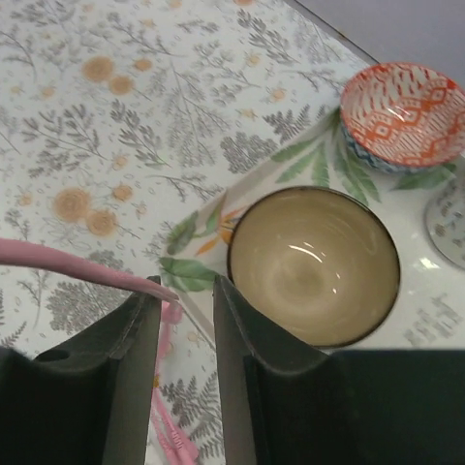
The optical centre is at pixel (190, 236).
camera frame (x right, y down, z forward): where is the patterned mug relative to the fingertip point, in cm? (22.3, -3.5, 15.7)
